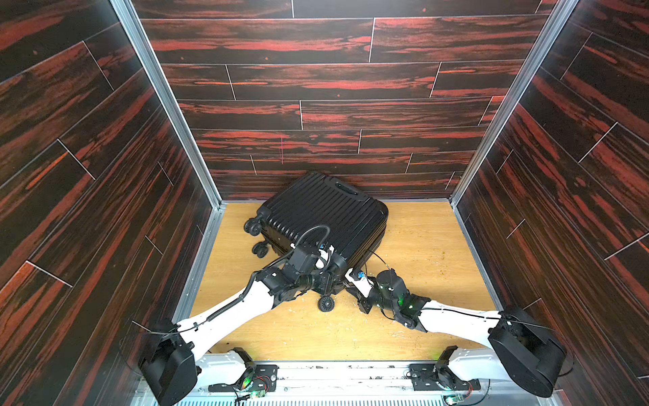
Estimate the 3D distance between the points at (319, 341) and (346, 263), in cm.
28.2
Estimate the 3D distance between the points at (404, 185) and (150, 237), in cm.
105.6
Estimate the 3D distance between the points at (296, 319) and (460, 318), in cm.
53.4
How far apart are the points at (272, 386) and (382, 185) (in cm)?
89.8
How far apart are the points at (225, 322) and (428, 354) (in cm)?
66.3
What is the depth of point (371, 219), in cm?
86.4
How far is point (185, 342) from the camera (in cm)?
41.6
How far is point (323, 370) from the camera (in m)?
0.785
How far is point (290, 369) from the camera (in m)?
0.780
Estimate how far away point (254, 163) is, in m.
1.077
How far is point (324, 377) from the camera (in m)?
0.769
